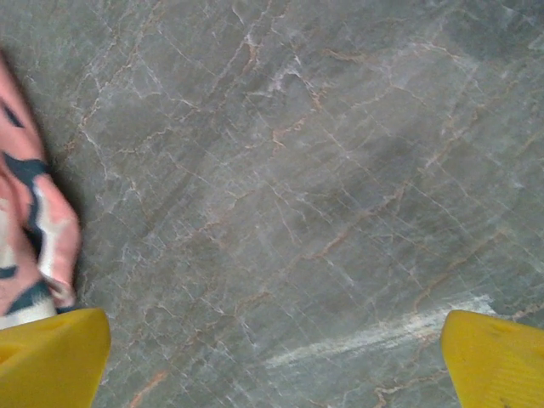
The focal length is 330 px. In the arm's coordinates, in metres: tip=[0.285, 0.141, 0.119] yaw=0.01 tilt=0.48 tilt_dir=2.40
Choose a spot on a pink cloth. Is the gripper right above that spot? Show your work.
Pink cloth: pixel (34, 230)
Spot straight below the gripper: (340, 240)
Offset right in the image ≈ -0.214 m
Offset up in the image ≈ -0.005 m (as if seen from straight overhead; perspective puts the point's pixel above the landing spot)
Image right, in the arm's axes = (cos(yaw), sin(yaw)) = (cos(0.01), sin(0.01)) = (1.000, 0.010)
Image up, in the arm's axes = (-sin(yaw), cos(yaw)) = (-0.010, 1.000)
Move = offset right × image right + offset up × image up = -0.214 × (1.000, 0.010) + (-0.005) × (-0.010, 1.000) = (-0.214, -0.007) m
Goal = tip + move = (0.285, 0.141) + (-0.214, -0.007) = (0.071, 0.134) m
Distance to move = √((-0.214)² + (-0.007)²) = 0.214 m
Lined up (within 0.02 m)? 0.214 ≥ 0.02, so no
